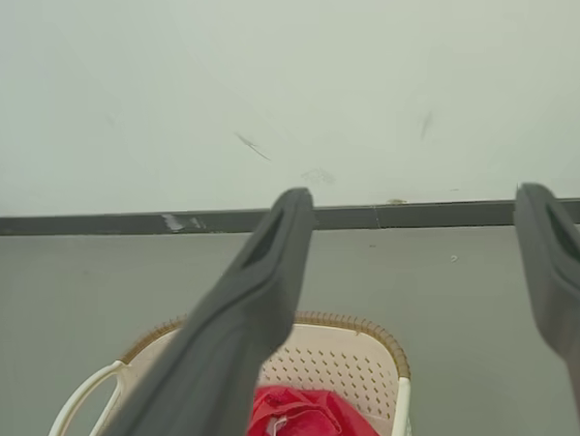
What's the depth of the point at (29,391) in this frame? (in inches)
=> It's about 29.8 in away.
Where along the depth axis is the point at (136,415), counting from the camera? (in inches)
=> 2.7 in.
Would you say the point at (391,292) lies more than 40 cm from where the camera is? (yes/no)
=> Yes
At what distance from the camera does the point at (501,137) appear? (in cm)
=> 58.4 cm from the camera.
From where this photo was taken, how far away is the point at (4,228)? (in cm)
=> 105.6 cm.
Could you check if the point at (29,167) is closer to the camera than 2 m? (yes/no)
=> Yes
